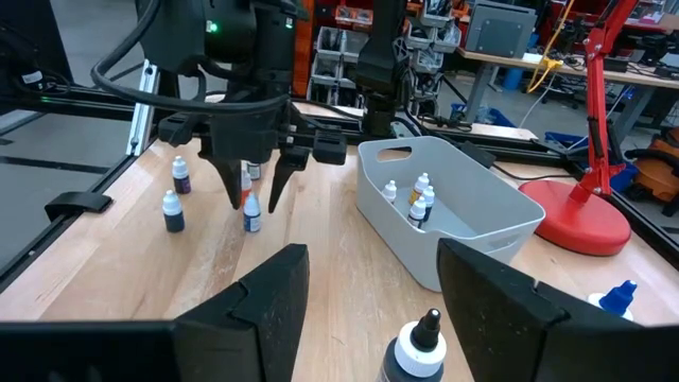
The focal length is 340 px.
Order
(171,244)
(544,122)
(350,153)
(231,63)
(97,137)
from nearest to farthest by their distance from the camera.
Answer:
(231,63) < (171,244) < (350,153) < (97,137) < (544,122)

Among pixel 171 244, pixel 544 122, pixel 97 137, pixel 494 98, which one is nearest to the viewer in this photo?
pixel 171 244

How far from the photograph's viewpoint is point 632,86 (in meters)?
2.75

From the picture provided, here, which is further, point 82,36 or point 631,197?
point 82,36

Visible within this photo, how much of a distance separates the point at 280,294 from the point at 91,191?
1.453 ft

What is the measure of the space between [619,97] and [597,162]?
3.04 m

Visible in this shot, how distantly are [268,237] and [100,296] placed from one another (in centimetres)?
16.3

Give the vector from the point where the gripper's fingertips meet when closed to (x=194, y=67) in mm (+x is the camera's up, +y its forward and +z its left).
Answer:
(112, 145, 121)

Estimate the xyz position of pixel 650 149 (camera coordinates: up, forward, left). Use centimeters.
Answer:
(29.3, 230.6, -209.8)

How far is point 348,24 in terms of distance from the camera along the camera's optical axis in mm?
2273

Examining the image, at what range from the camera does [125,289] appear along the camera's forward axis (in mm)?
306

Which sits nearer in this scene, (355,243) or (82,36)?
(355,243)

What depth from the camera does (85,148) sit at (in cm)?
202.9

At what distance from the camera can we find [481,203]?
423 millimetres

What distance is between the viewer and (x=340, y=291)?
33.5 centimetres

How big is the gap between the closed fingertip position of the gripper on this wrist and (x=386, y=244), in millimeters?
298

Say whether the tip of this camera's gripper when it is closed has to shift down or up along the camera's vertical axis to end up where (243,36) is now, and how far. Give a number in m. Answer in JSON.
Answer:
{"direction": "up", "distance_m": 0.138}

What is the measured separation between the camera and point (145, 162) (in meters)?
0.48

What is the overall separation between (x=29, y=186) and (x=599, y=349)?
2.28 meters

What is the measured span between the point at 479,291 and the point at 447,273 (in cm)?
1.7

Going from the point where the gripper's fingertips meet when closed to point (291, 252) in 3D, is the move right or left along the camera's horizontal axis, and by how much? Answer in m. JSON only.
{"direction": "left", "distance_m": 0.024}

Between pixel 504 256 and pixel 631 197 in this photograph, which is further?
pixel 631 197

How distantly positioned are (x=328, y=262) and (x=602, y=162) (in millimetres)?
383

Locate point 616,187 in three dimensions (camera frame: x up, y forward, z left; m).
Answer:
(0.034, 2.360, -1.911)

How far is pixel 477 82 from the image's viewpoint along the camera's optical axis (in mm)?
2377

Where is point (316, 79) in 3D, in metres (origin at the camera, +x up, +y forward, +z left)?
(0.801, 2.427, 0.181)

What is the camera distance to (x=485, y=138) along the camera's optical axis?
0.68m
